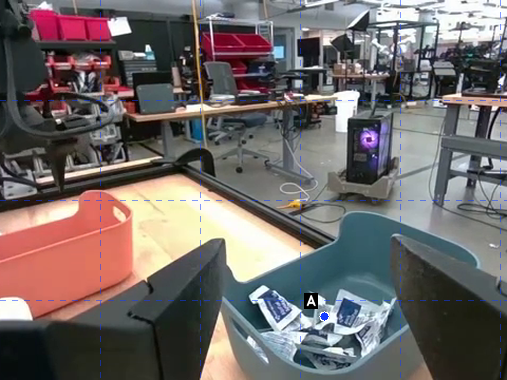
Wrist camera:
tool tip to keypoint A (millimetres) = 222
